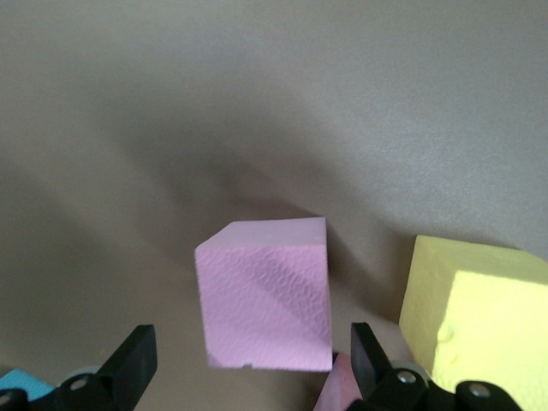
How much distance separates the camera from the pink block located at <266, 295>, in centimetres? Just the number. 14
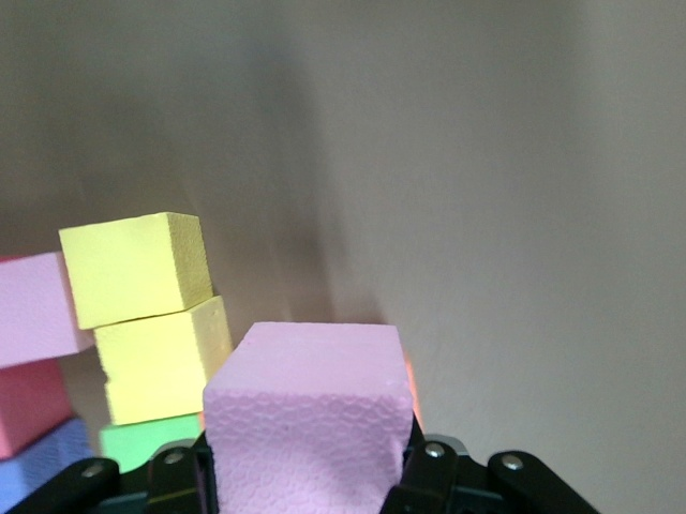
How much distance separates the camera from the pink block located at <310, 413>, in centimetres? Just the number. 11
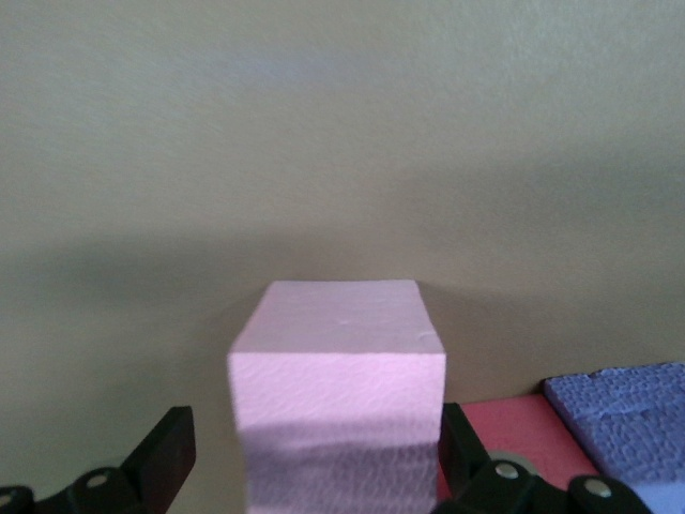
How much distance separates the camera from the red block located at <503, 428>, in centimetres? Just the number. 17
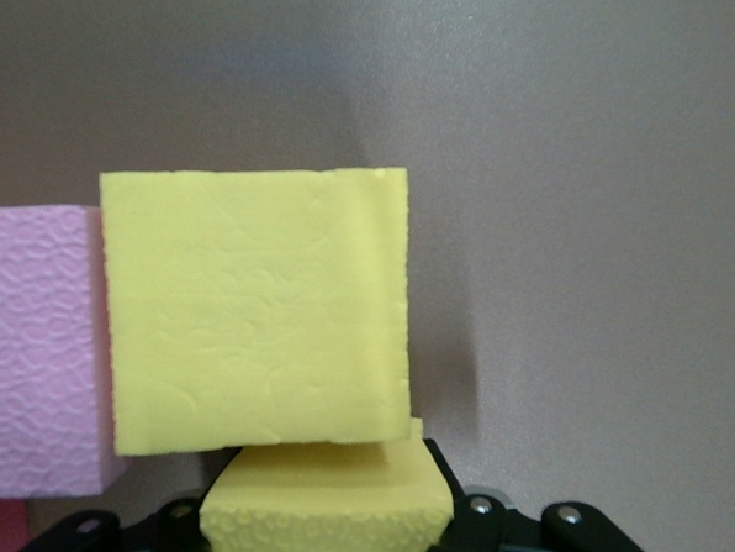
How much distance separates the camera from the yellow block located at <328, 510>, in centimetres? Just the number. 10
